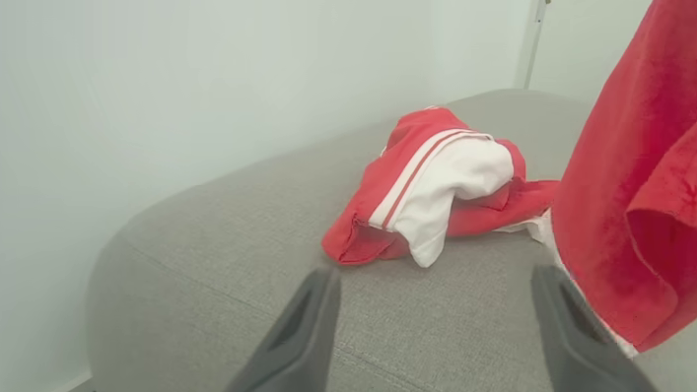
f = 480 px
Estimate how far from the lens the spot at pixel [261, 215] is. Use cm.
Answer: 45.9 cm
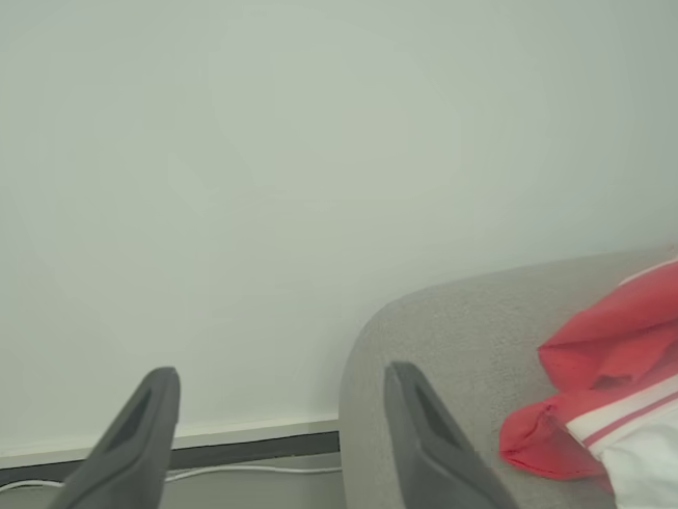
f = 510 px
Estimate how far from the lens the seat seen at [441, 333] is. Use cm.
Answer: 39.8 cm
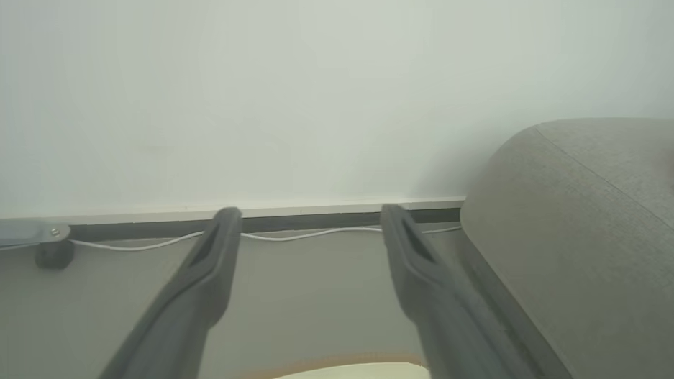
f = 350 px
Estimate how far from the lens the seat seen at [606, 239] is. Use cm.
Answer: 43.4 cm
